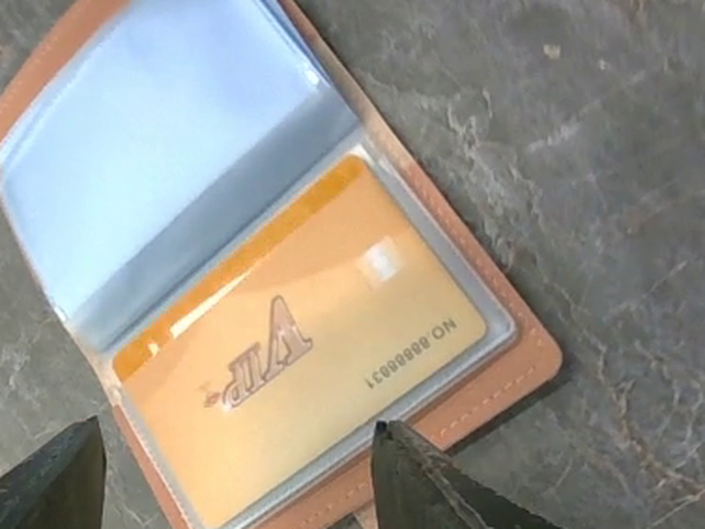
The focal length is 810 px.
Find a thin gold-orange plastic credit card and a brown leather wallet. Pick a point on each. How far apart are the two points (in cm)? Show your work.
Thin gold-orange plastic credit card: at (328, 316), depth ~ 19.2 cm
Brown leather wallet: at (520, 367), depth ~ 17.7 cm
Difference across the image ~ 4.2 cm
Depth difference = 19.2 - 17.7 = 1.5 cm
Straight-line distance = sqrt(difference across the image**2 + depth difference**2) = sqrt(4.2**2 + 1.5**2) = 4.5 cm
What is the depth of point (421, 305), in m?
0.183
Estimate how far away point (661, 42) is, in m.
0.175
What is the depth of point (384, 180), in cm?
19.0
